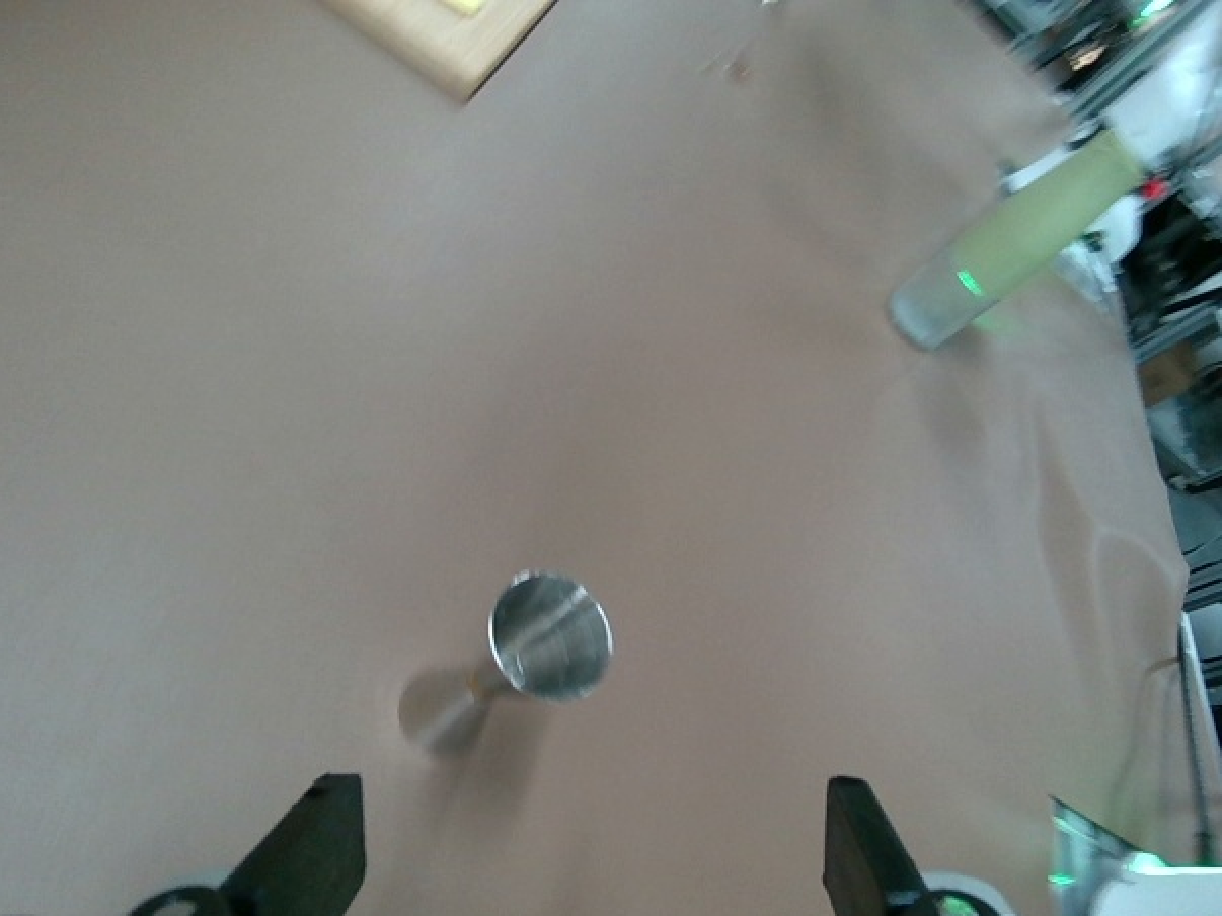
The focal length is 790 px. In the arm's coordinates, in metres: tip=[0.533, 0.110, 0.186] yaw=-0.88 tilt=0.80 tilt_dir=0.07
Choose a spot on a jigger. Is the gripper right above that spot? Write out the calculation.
Jigger: pixel (548, 629)
Going straight down, the gripper lands at: (365, 874)
Error right in the picture ≈ 0.033 m
Error up in the picture ≈ 0.078 m
Picture right, in the arm's axes = (cos(yaw), sin(yaw)) = (cos(-0.88), sin(-0.88)) = (0.637, -0.771)
Picture up, in the arm's axes = (-sin(yaw), cos(yaw)) = (0.771, 0.637)
Move = error right * picture right + error up * picture up = 0.033 * (0.637, -0.771) + 0.078 * (0.771, 0.637) = (0.081, 0.024) m
New position = tip + move = (0.533, 0.110) + (0.081, 0.024) = (0.614, 0.134) m
Length of the move = sqrt(0.081^2 + 0.024^2) = 0.084 m
Lined up (within 0.02 m)? 0.084 >= 0.02, so no
